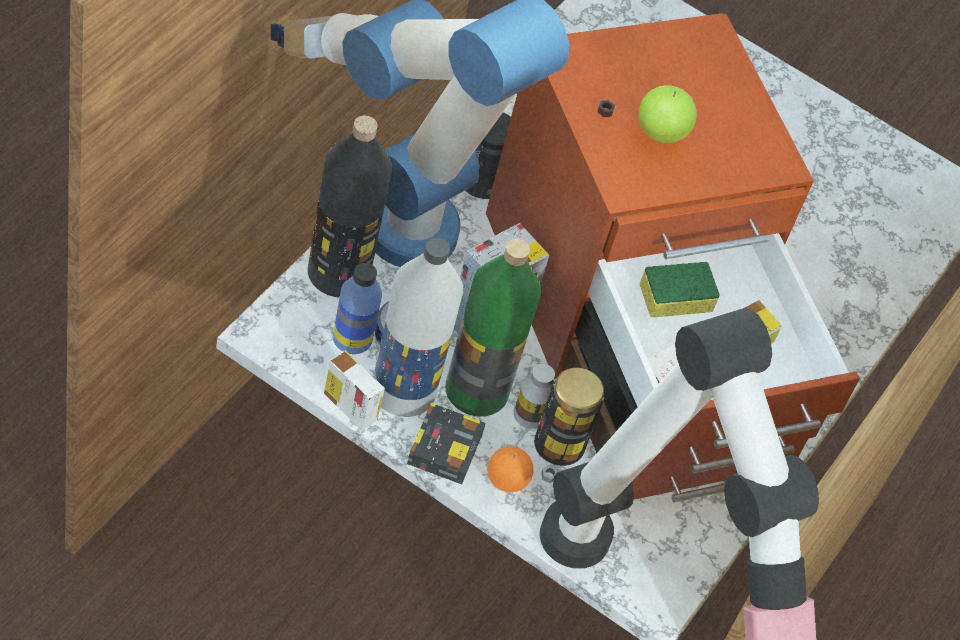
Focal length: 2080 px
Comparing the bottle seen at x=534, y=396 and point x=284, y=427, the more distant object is point x=284, y=427.
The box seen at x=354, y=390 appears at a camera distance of 2.70 m.
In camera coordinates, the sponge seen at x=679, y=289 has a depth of 2.69 m.
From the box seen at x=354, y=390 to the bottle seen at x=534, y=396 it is 0.24 m.
